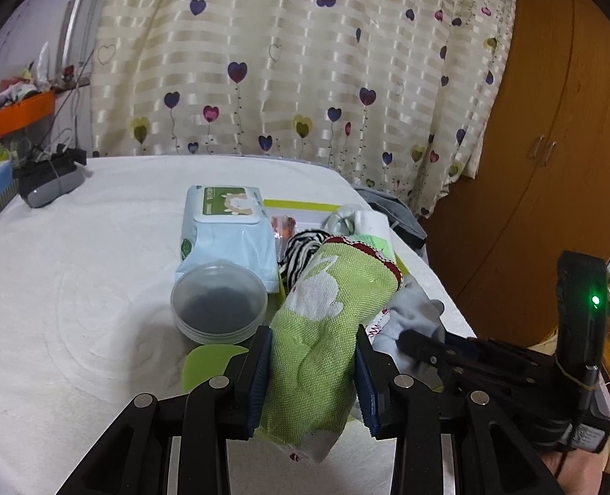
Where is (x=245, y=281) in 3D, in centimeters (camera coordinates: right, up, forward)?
(-4.3, -2.5, 18.6)

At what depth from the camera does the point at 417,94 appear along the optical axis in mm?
733

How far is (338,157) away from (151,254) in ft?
2.39

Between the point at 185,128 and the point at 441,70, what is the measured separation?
883 millimetres

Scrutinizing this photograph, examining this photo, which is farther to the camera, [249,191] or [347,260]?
[249,191]

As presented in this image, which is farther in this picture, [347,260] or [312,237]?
[312,237]

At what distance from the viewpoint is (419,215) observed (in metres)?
1.04

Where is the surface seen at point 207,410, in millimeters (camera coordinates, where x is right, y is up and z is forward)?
(-28, -46, 60)

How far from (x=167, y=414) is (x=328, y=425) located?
0.210ft

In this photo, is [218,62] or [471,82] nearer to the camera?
[218,62]

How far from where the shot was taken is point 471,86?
2.169ft

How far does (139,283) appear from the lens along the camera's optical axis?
0.739 ft

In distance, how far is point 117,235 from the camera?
0.27 meters

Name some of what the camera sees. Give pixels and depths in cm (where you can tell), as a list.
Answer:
- cream curtain (288,64): 57.8 cm
- flat green lid (209,362): 12.9 cm
- green sock (330,316): 10.7 cm
- brown wooden cupboard (561,148)
- table (78,295)
- round clear tub (219,303)

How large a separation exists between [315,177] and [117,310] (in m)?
0.45

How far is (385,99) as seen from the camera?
29.05 inches

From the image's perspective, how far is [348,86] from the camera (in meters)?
0.67

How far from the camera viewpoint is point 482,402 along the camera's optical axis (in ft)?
0.18
